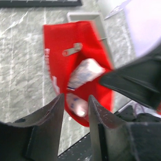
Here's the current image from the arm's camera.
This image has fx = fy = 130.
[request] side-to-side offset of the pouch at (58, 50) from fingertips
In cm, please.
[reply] 3.0 cm left
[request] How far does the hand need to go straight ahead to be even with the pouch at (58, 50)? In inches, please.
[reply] around 3.2 in
